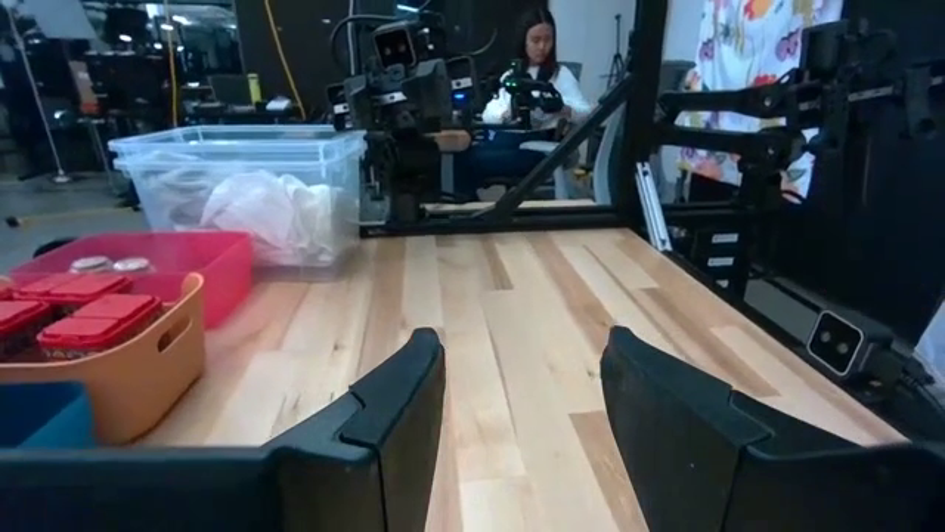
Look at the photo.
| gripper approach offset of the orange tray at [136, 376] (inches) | 7 |
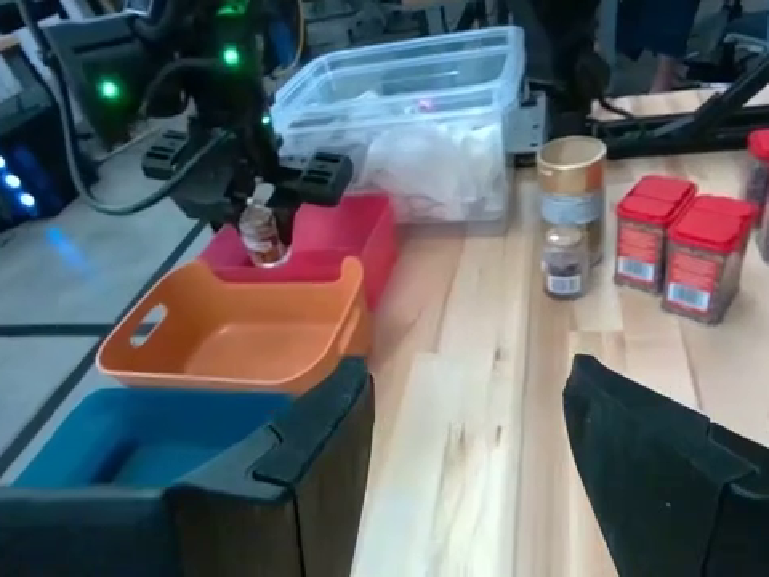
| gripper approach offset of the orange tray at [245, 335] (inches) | 15 |
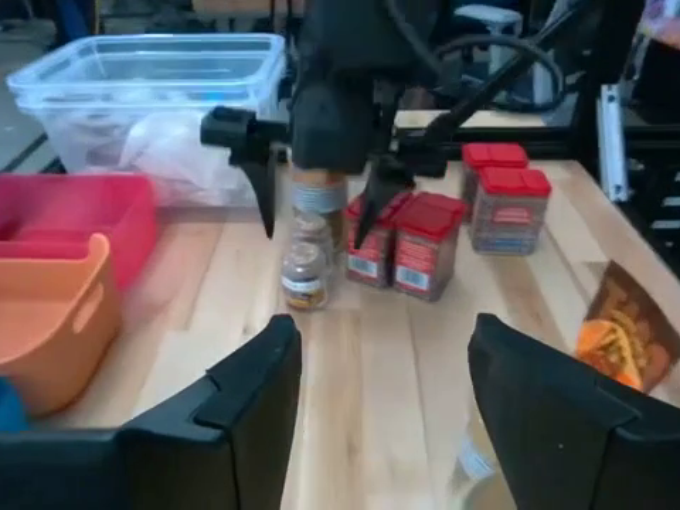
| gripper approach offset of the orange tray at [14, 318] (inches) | 11 |
